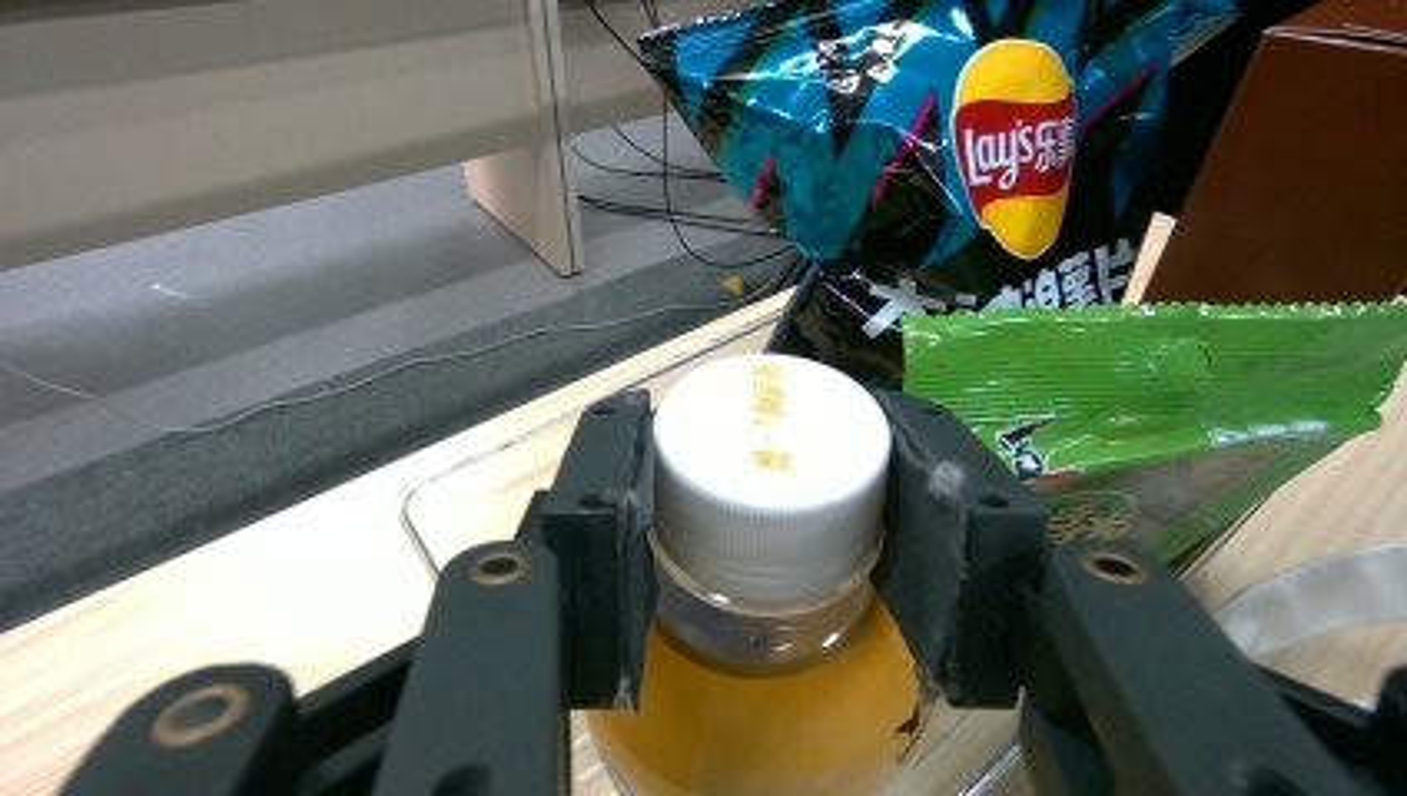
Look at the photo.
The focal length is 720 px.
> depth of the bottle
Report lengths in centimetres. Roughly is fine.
9 cm
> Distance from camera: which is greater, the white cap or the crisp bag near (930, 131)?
the crisp bag
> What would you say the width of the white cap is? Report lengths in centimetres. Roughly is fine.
3 cm
